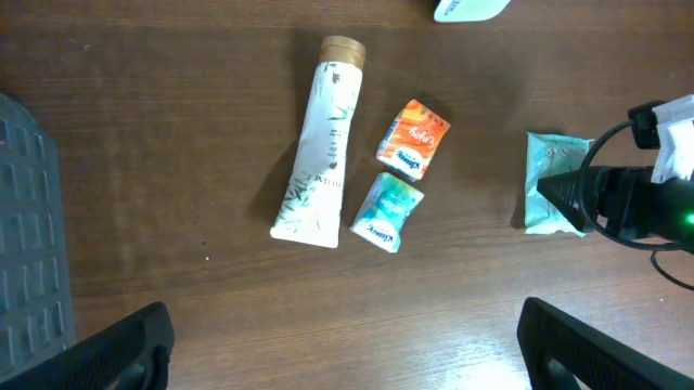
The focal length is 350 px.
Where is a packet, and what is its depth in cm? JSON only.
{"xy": [392, 200], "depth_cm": 36.5}
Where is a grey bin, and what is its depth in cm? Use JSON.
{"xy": [37, 321], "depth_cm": 26.3}
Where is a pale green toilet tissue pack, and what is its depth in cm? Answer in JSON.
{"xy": [557, 152], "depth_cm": 43.9}
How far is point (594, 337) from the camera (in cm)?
7.2
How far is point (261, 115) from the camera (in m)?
0.377
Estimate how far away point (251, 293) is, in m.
0.365
